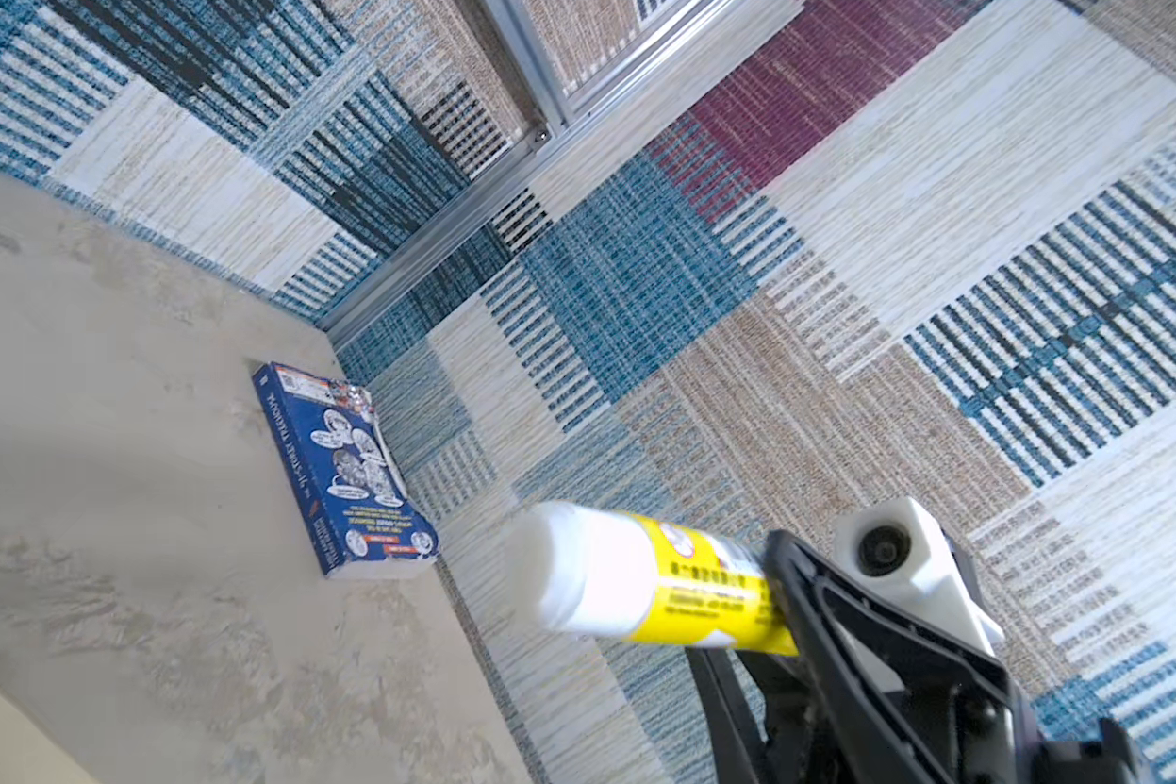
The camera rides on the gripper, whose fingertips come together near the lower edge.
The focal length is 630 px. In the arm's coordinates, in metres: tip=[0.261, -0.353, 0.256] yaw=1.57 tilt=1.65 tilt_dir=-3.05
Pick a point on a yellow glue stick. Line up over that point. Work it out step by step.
Yellow glue stick: at (640, 578)
Spot straight below the gripper: below the picture
Gap right in the picture ≈ 0.009 m
Gap up in the picture ≈ 0.033 m
Picture right, in the arm's axes = (cos(yaw), sin(yaw)) = (cos(1.57), sin(1.57)) = (0.001, 1.000)
Picture up, in the arm's axes = (-sin(yaw), cos(yaw)) = (-1.000, 0.001)
Move = gap right * picture right + gap up * picture up = 0.009 * (0.001, 1.000) + 0.033 * (-1.000, 0.001) = (-0.033, 0.009) m
Goal = tip + move = (0.261, -0.353) + (-0.033, 0.009) = (0.228, -0.344) m
Distance to move = sqrt((-0.033)^2 + 0.009^2) = 0.034 m
Lined up before the move (within 0.02 m)? 0.034 >= 0.02, so no
